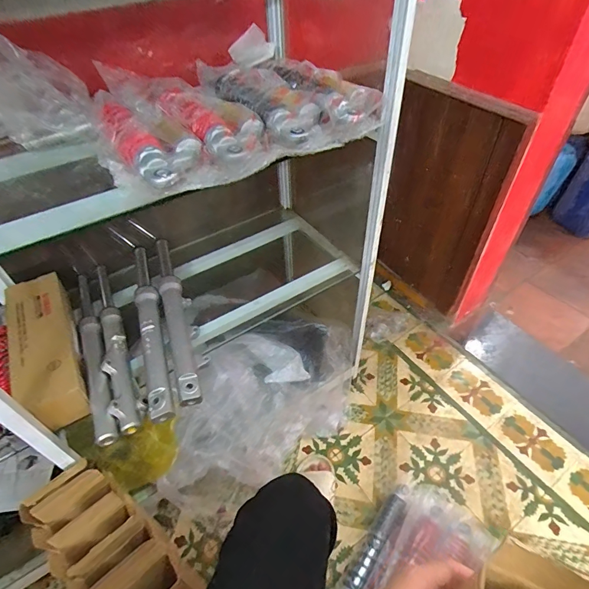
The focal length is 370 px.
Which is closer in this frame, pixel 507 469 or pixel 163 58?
pixel 163 58

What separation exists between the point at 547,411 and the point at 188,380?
1141 millimetres

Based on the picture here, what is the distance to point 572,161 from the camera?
5.676 feet

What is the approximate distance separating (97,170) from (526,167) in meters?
1.000

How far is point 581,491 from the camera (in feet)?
3.262

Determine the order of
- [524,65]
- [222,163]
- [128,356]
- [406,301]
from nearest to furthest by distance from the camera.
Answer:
[222,163], [128,356], [524,65], [406,301]

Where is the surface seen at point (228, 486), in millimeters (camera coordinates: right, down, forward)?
(-178, 520, 1008)

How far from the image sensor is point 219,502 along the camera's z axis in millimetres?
994

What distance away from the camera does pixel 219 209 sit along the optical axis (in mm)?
1021

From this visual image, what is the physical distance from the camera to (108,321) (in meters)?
0.782

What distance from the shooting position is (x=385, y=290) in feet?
4.988

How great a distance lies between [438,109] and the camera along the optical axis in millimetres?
982

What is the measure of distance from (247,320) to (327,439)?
1.714 feet

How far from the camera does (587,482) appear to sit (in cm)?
100.7

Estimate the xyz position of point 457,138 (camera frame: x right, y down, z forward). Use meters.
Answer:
(0.436, -0.418, 0.998)

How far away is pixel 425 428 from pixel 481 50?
40.20 inches

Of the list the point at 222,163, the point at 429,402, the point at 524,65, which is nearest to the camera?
the point at 222,163

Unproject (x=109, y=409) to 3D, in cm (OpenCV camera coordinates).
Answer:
(-31.4, 19.5, 63.3)

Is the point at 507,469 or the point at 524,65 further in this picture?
the point at 507,469

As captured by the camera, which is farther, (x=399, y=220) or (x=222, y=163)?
(x=399, y=220)

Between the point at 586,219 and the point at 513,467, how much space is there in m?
1.353

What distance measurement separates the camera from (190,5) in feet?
2.537

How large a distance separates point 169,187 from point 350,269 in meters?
0.566
